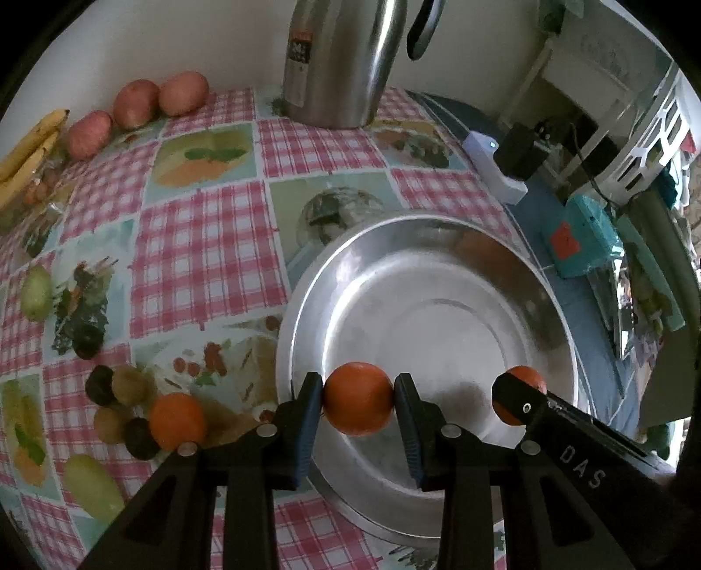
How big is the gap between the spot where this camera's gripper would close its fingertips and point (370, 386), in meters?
0.019

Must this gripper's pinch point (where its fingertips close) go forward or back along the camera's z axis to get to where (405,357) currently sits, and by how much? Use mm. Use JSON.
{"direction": "forward", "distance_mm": 50}

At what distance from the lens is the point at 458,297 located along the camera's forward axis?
20.7 cm

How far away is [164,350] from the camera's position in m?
0.146

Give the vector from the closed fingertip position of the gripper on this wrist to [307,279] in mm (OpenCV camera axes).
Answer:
(-27, -52, 20)

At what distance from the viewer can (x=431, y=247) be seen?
0.204 meters

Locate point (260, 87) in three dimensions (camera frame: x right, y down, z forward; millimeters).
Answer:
(-146, -338, 290)

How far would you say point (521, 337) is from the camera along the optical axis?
20.5cm

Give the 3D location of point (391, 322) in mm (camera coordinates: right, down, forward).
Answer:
(25, 10, 187)

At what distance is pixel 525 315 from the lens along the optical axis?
20.7cm

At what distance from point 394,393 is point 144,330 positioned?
170mm

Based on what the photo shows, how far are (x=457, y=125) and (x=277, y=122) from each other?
0.284m

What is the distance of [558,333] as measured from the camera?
0.612 feet

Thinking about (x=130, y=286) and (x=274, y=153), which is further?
(x=274, y=153)

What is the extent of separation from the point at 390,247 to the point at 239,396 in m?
0.144

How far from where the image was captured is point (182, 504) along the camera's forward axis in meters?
0.042

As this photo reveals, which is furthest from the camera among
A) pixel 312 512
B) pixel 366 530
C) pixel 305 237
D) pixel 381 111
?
pixel 381 111

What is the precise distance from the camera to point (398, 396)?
4.23 inches

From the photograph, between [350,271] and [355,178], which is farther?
[355,178]

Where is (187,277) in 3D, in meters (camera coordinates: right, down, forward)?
(-0.122, -0.022, 0.167)

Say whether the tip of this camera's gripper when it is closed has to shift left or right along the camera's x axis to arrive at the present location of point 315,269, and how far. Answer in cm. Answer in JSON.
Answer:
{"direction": "left", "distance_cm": 2.3}

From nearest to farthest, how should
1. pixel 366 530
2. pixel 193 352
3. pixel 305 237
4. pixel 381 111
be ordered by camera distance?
pixel 366 530 < pixel 193 352 < pixel 305 237 < pixel 381 111

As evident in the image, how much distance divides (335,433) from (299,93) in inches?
13.09

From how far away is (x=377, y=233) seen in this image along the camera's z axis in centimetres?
17.8

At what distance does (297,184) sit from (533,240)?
0.900 ft

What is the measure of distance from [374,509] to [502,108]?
72.8 centimetres
